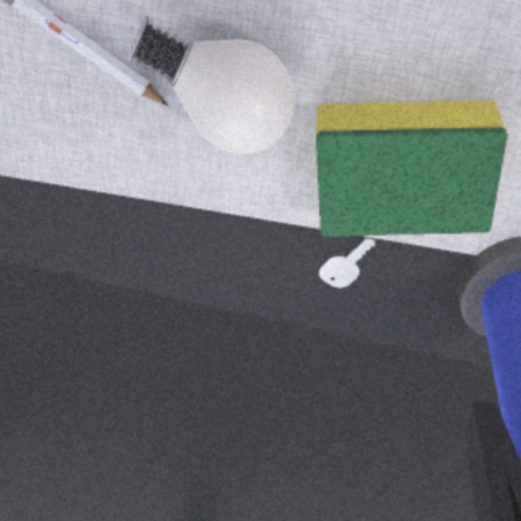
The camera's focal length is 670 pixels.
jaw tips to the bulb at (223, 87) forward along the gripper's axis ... 266 millimetres
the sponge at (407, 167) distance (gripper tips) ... 312 millimetres
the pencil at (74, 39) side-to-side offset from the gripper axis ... 124 millimetres left
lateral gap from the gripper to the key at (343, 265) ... 23 millimetres right
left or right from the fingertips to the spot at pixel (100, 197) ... left
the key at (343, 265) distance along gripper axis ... 319 millimetres
